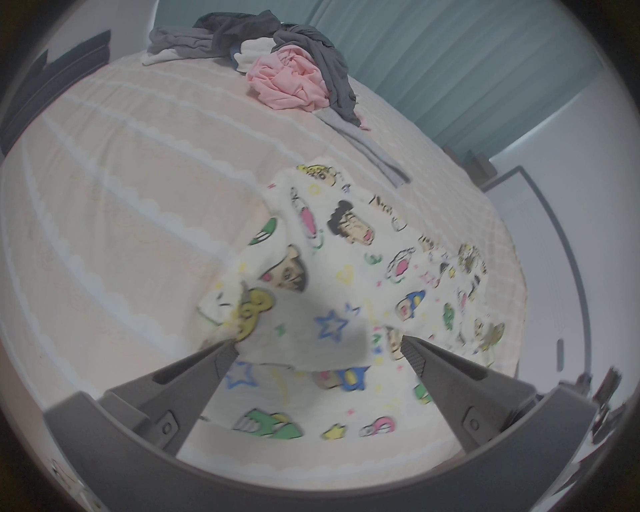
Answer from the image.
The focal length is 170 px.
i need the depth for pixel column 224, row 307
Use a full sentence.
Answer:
The depth at pixel column 224, row 307 is 10.9 centimetres.
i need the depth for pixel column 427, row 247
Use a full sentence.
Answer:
The depth at pixel column 427, row 247 is 24.4 centimetres.
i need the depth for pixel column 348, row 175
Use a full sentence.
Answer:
The depth at pixel column 348, row 175 is 22.4 centimetres.
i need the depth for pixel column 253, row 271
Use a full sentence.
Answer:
The depth at pixel column 253, row 271 is 12.9 centimetres.
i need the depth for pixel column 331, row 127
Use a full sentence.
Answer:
The depth at pixel column 331, row 127 is 28.8 centimetres.
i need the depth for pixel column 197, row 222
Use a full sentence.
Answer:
The depth at pixel column 197, row 222 is 12.6 centimetres.
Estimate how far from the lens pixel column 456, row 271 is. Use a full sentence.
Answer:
Along the camera's viewing axis, pixel column 456, row 271 is 28.2 centimetres out.
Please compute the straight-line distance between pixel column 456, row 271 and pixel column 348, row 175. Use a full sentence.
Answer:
A string stretched from pixel column 456, row 271 to pixel column 348, row 175 would measure 27.3 centimetres.
